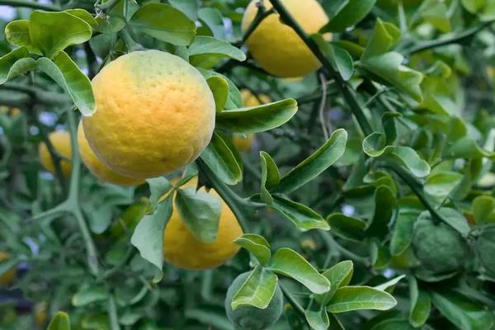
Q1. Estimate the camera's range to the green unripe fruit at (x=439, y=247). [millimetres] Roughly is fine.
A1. 516 millimetres.

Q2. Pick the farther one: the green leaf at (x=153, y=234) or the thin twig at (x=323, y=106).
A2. The thin twig.

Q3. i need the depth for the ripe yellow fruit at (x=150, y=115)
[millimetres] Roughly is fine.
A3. 417 millimetres.

